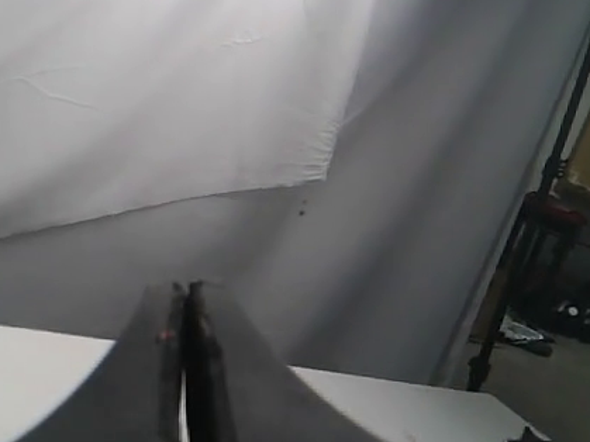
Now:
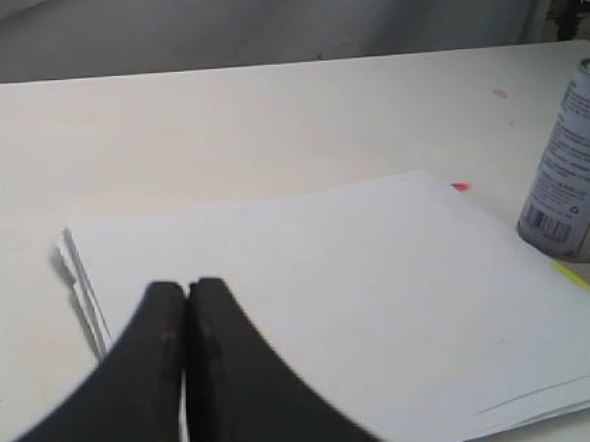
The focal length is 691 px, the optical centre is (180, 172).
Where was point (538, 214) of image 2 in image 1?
out of view
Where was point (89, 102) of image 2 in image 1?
[23, 357]
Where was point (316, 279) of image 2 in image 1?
out of view
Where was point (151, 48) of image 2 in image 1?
[95, 300]
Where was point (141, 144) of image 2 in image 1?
hidden
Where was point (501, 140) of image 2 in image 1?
out of view
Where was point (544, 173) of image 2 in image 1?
out of view
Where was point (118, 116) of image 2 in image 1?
[48, 380]
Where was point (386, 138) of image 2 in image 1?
out of view
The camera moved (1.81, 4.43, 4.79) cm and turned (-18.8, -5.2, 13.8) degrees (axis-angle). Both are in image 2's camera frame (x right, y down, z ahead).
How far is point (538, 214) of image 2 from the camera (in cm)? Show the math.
Match in image 1: out of view, so can't triangulate
Depth ≈ 50.2 cm
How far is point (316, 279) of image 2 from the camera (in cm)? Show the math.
Match in image 1: out of view, so can't triangulate
Depth ≈ 45.2 cm
